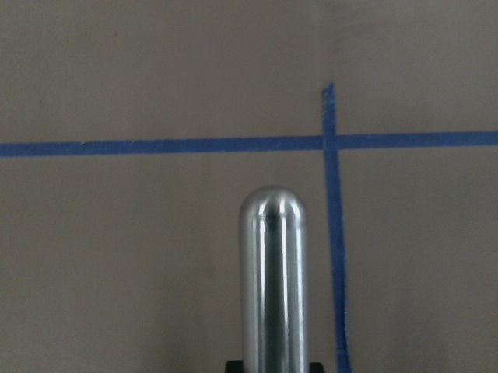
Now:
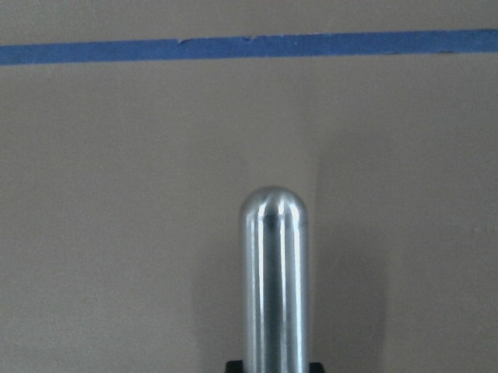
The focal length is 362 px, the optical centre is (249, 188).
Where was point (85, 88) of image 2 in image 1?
[12, 175]
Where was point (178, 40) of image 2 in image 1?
[81, 143]
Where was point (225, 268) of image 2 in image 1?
[114, 305]
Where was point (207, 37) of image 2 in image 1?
[102, 140]
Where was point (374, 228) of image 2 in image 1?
[219, 269]
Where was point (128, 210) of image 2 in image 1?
[41, 265]
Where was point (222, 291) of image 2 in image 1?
[112, 323]
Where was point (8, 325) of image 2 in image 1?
out of view
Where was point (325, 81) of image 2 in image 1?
[183, 170]
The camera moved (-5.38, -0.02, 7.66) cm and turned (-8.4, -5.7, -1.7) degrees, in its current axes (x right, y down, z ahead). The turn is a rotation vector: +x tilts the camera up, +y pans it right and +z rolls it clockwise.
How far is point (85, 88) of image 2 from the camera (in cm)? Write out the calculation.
Same point in image 1: (12, 175)
Lens distortion: small
Corrected for the turn = (12, 175) rotated by (8.4, 5.7, 1.7) degrees = (58, 117)
Disparity in y = 117 - 88 = 29 px
Pixels from centre = 117 - 188 = -71 px
Depth = (focal length * move down - pixels from centre * move ahead) / disparity = (362 * (-0.02) - (-71) * 7.66) / 29 = (-7.24 - (-543.86)) / 29 = 536.62 / 29 = 18.5 cm
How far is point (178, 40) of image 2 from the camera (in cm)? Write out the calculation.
Same point in image 1: (81, 143)
Lens distortion: small
Corrected for the turn = (81, 143) rotated by (8.4, 5.7, 1.7) degrees = (121, 86)
Disparity in x = 121 - 178 = -57 px
Pixels from centre = 121 - 249 = -128 px
Depth = (focal length * move right - pixels from centre * move ahead) / disparity = (362 * (-5.38) - (-128) * 7.66) / (-57) = (-1947.56 - (-980.48)) / (-57) = -967.08 / (-57) = 17.0 cm
